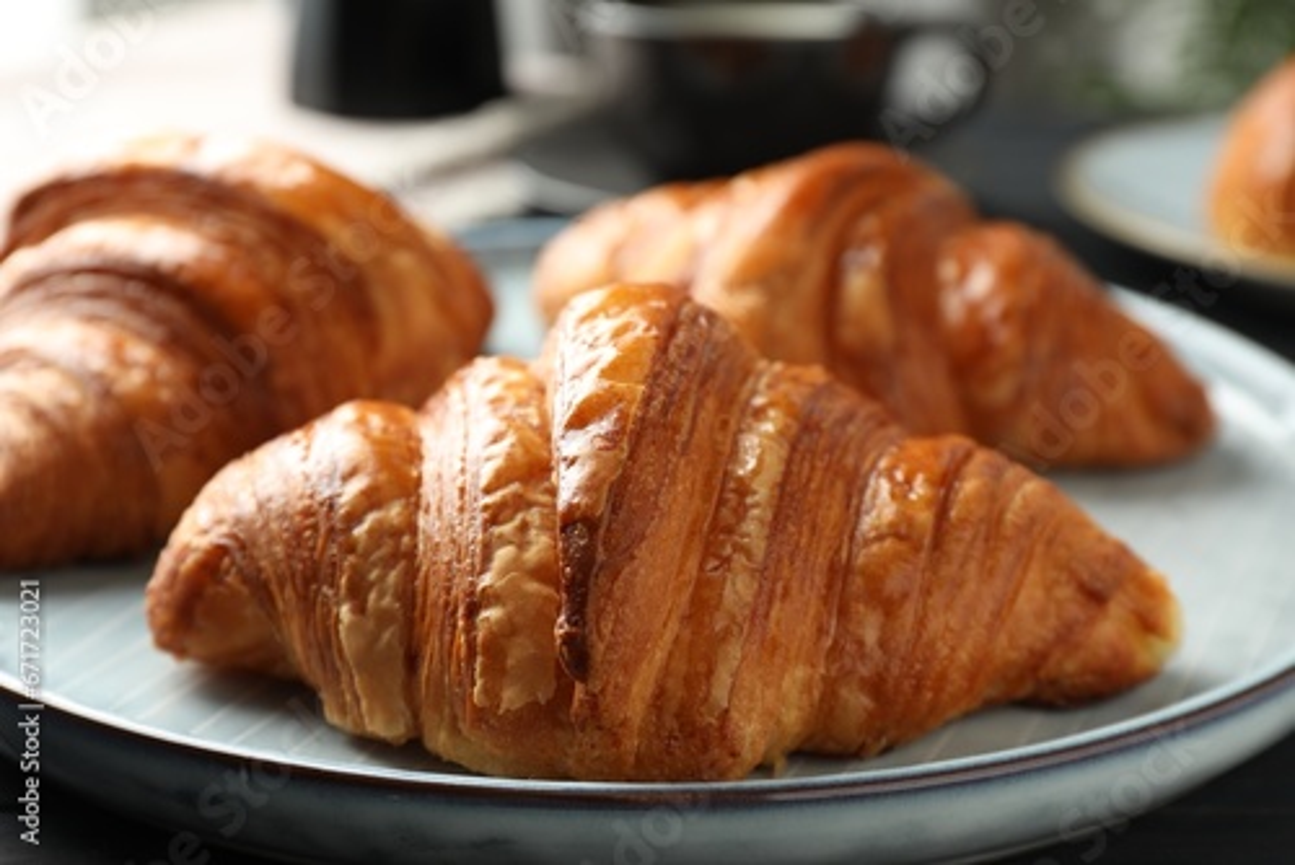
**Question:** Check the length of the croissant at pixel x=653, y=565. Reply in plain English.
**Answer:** Roughly 5.7 in at its longest.

